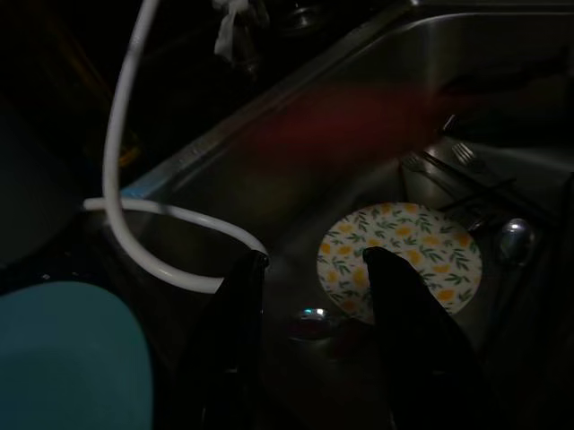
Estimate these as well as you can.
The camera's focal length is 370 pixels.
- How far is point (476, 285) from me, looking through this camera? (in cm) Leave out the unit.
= 39.3
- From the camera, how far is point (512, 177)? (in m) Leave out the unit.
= 0.496
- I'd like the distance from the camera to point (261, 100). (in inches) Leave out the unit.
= 16.6
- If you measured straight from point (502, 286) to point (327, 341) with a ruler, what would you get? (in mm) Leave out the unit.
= 211
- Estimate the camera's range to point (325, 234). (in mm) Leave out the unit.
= 517
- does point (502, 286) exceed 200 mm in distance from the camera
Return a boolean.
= true
